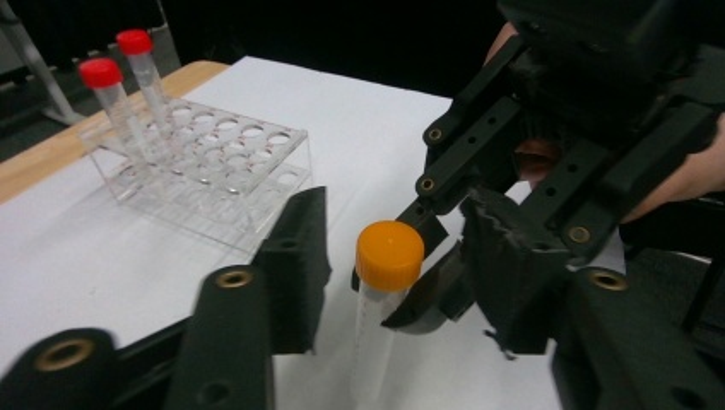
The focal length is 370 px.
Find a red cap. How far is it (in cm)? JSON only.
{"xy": [101, 76], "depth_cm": 23.4}
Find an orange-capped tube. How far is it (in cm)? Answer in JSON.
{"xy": [389, 260], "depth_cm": 11.2}
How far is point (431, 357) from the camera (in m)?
0.233
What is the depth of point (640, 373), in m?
0.049
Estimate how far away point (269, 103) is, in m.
0.458
